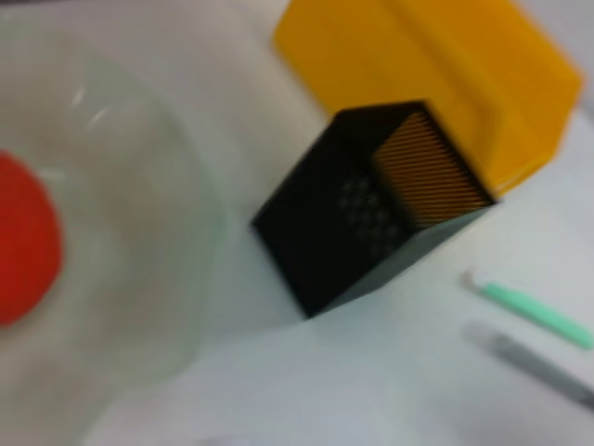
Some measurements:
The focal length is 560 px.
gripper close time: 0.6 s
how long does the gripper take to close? it takes 0.6 s to close.
Which is nearest the camera out of the knife at (534, 311) and the point at (436, 65)? the point at (436, 65)
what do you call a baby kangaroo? a joey
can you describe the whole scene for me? a black, boxy container with an open end and a patch of dots on its side lies in the middle of a whitish surface, with a yellow object behind it. on the left is a big translucent pale bowl with something round and red in it. two slim objects, one mint green and one dark grey, are at the lower right, and everything is rather blurry.
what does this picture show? it's a blurry close-up of a pale surface with a black open-ended container, a yellow box-like object, a pale bowl holding something red, and two thin items, one mint green and one grey.
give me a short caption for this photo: a black container between a pale bowl and a yellow box-like object on a white surface.
In this image, is the point at (538, 357) over 100 centimeters away from the camera? Reply YES or NO. NO
